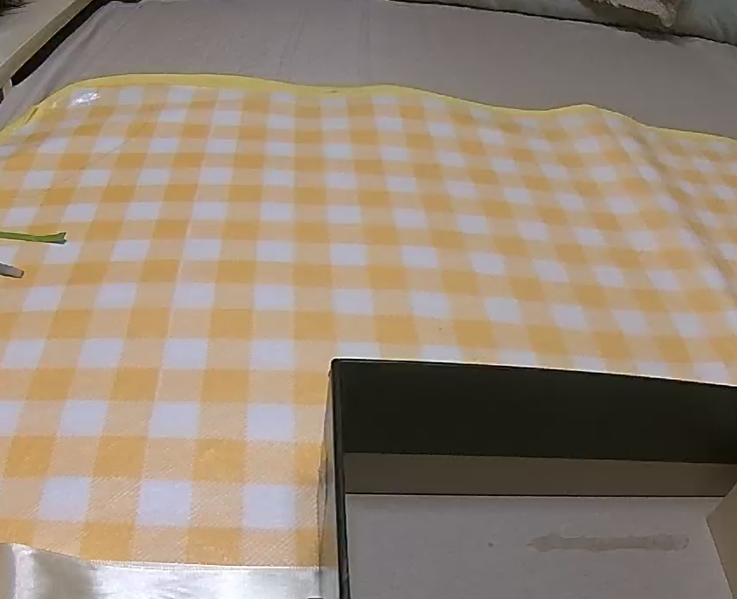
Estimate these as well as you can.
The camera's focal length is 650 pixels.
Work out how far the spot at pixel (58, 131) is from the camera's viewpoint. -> About 0.429 m
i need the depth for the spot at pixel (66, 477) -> About 0.225 m
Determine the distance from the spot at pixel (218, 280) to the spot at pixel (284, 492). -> About 0.130 m
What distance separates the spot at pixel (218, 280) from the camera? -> About 0.324 m
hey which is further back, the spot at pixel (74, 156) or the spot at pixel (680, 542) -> The spot at pixel (74, 156)
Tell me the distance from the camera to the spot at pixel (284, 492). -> About 0.234 m
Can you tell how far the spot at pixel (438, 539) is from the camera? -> About 0.225 m
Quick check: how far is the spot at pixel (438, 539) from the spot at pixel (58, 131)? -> About 0.389 m
